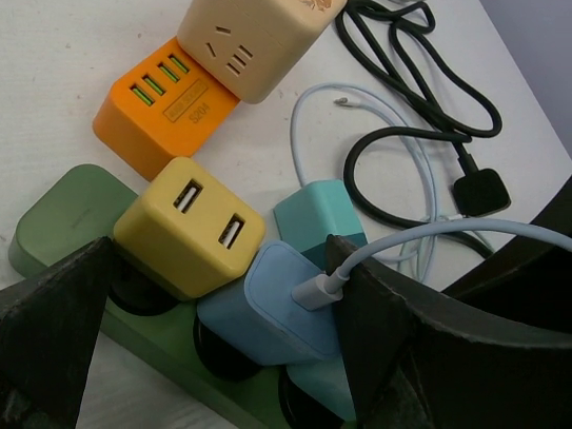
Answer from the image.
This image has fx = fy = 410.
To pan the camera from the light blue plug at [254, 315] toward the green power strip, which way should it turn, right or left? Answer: left
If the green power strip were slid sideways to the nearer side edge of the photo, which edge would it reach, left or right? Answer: left
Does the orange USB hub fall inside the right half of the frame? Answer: no
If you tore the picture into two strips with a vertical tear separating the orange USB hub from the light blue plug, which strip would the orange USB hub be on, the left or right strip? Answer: left
